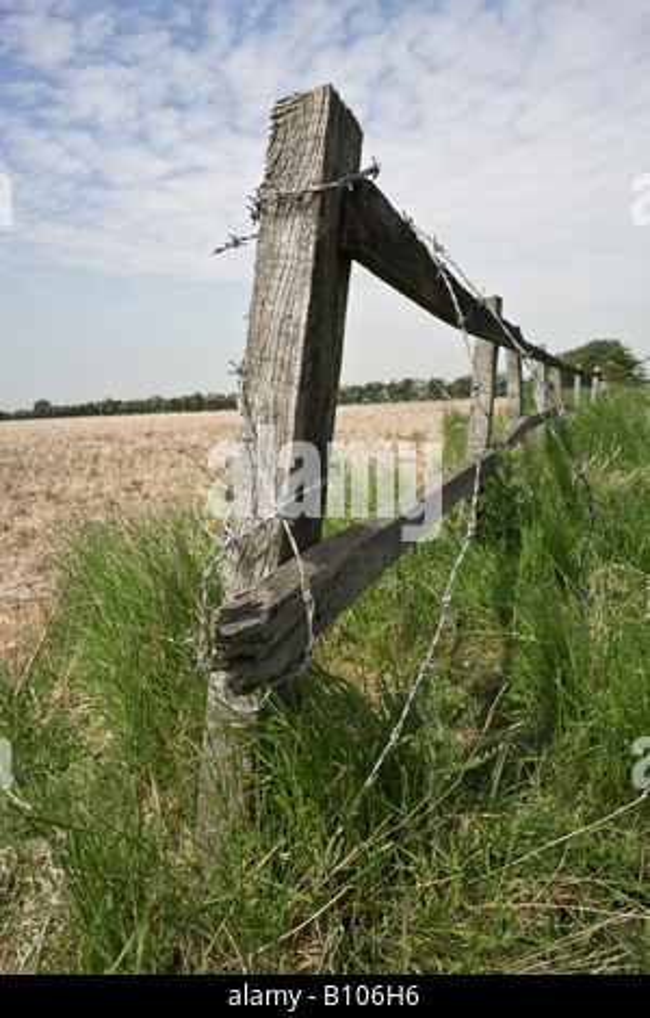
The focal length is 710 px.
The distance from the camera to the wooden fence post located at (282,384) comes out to one thousand sixty-one millimetres.
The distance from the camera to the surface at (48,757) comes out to one thousand four hundred sixty-one millimetres.
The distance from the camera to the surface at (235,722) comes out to one thousand one hundred eleven millimetres.
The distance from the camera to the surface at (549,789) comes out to one thousand three hundred one millimetres.
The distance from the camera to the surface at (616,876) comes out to one thousand one hundred eighty millimetres.
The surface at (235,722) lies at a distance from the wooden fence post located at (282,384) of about five hundred twenty-eight millimetres.
